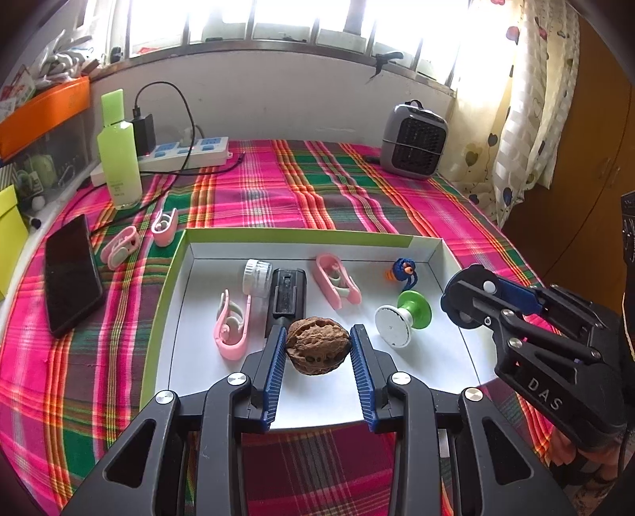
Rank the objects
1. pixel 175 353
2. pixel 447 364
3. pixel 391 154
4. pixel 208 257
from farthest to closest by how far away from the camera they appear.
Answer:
pixel 391 154, pixel 208 257, pixel 447 364, pixel 175 353

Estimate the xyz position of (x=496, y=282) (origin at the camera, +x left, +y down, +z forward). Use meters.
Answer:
(-0.126, 0.009, 0.139)

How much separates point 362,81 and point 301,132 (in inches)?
7.88

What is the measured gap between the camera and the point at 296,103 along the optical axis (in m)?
0.459

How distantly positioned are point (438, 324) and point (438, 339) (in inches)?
0.62

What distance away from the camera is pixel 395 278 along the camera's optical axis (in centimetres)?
22.1

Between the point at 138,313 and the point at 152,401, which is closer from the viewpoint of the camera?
the point at 152,401

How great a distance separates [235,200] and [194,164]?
0.427 feet

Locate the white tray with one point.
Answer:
[357,384]

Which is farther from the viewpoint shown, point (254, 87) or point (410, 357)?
point (254, 87)

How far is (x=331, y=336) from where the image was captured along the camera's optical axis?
106mm

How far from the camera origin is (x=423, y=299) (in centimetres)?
17.0

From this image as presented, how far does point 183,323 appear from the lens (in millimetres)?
158

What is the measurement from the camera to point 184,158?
303mm

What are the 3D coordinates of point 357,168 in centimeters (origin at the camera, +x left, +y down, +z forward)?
(-6.9, -17.4, 39.5)

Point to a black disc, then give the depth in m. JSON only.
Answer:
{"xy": [470, 296], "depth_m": 0.132}

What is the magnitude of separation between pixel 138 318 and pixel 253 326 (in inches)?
3.86

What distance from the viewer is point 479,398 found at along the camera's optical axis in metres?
0.060

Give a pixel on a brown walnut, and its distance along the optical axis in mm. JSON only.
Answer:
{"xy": [318, 349], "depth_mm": 102}

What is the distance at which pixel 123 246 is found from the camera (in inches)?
7.12
